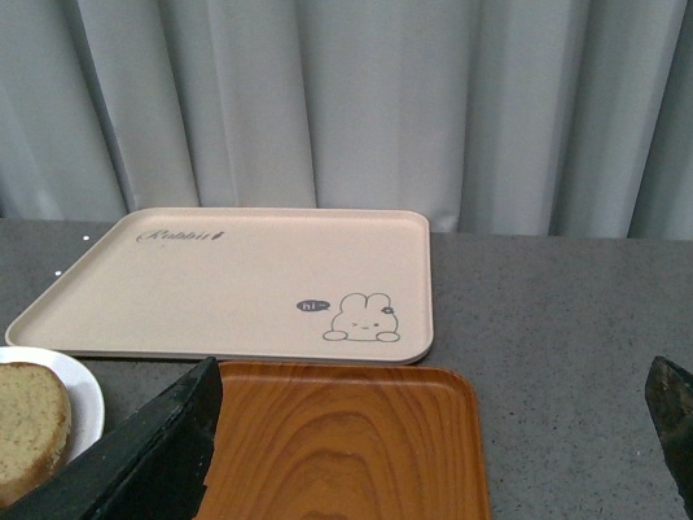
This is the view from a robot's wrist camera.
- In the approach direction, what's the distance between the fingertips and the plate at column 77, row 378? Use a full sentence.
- To be level with the plate at column 77, row 378, the gripper must still advance 20.8 cm.
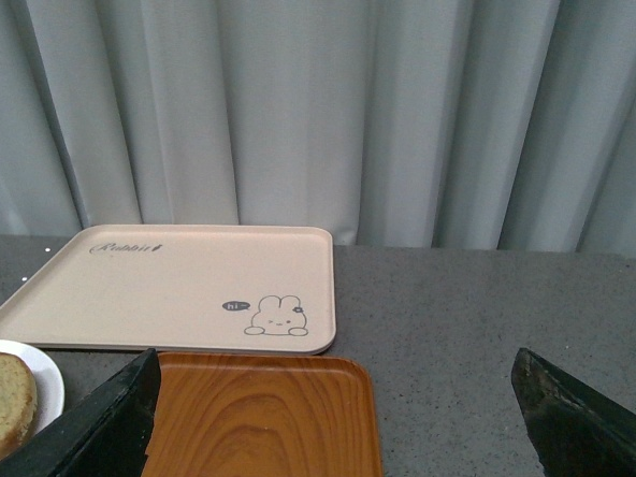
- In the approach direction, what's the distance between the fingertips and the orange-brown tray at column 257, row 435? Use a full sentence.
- To be level with the orange-brown tray at column 257, row 435, the gripper must still advance 15.8 cm.
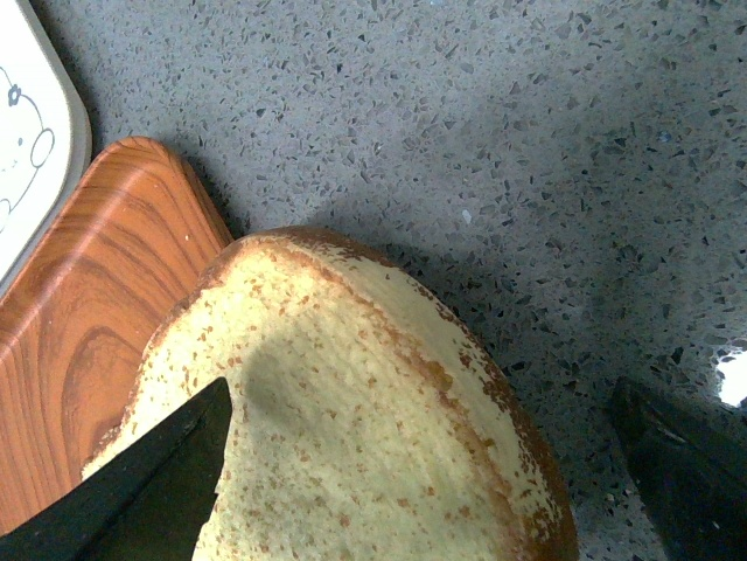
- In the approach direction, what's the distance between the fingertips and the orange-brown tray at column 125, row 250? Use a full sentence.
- To be level with the orange-brown tray at column 125, row 250, the gripper must still advance 8.5 cm.
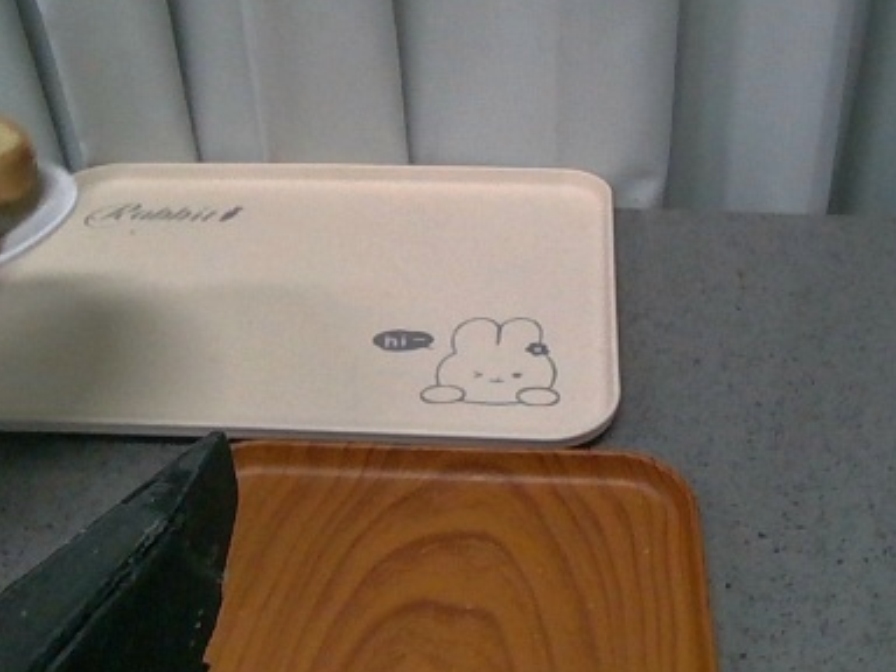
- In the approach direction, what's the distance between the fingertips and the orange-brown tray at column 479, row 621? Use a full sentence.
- To be level with the orange-brown tray at column 479, row 621, the gripper must still advance 15.7 cm.
